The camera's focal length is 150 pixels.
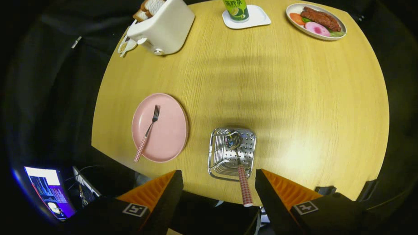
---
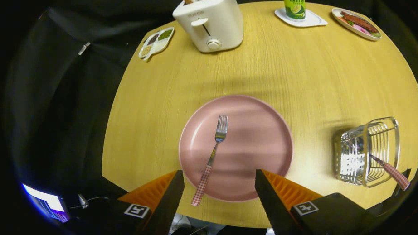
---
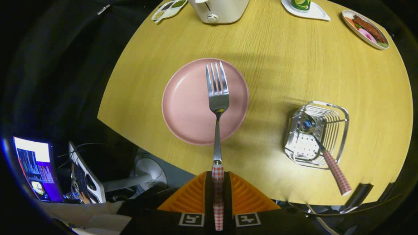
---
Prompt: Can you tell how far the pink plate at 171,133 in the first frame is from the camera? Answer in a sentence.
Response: I'd say 392 millimetres.

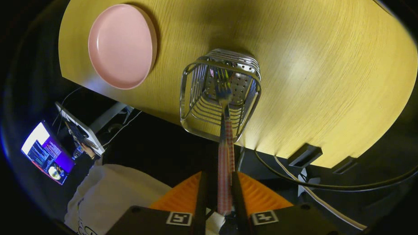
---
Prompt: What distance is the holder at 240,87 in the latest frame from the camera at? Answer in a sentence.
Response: That's 221 millimetres.

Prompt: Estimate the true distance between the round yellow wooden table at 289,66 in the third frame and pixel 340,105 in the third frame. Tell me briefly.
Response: Close to 153 millimetres.

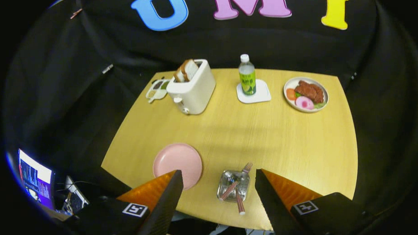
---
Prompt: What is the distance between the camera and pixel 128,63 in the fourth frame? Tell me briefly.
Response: 258 millimetres.

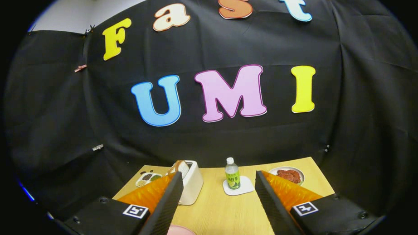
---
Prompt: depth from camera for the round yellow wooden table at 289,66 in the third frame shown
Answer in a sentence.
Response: The camera is 275 millimetres from the round yellow wooden table at 289,66 in the third frame shown.

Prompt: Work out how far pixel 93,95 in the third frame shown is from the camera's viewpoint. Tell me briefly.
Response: About 750 millimetres.

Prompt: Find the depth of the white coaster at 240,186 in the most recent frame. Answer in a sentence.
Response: The white coaster at 240,186 in the most recent frame sits about 629 millimetres away.

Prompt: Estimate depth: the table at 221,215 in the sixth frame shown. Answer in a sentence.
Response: That's 482 millimetres.

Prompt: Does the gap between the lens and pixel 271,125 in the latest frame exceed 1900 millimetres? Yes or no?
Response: no

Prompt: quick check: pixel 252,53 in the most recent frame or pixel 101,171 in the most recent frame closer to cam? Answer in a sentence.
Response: That would be pixel 252,53 in the most recent frame.

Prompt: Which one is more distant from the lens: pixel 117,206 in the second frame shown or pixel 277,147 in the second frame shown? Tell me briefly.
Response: Looks like pixel 277,147 in the second frame shown.

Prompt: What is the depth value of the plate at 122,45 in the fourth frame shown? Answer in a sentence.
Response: That's 231 millimetres.

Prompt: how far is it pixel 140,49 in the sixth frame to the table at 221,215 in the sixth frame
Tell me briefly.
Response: Around 1084 millimetres.

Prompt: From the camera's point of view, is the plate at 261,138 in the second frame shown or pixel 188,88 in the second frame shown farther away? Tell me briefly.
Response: Farther: pixel 188,88 in the second frame shown

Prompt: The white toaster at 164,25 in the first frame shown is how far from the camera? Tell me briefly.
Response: Looks like 316 millimetres.

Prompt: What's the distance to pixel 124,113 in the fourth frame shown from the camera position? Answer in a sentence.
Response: I'd say 1569 millimetres.

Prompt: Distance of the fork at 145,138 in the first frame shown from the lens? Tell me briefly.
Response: Somewhere near 404 millimetres.

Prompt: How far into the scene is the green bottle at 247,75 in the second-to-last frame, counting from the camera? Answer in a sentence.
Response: It's about 506 millimetres away.

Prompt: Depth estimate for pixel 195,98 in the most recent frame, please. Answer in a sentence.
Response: It's roughly 808 millimetres from the lens.

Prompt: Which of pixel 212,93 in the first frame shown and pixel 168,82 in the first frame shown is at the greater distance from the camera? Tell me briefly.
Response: Farther: pixel 168,82 in the first frame shown

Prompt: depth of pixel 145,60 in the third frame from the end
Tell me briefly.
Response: Roughly 242 millimetres from the viewpoint.

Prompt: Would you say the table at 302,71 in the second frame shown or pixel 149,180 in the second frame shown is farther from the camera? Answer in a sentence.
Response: It would be pixel 149,180 in the second frame shown.

